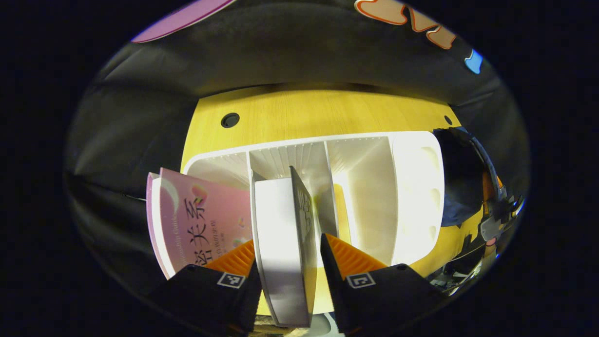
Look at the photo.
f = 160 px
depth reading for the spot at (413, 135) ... 170 mm
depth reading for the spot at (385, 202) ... 190 mm
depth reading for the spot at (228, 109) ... 381 mm
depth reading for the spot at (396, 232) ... 160 mm
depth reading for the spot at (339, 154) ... 208 mm
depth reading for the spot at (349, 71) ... 307 mm
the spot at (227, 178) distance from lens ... 227 mm
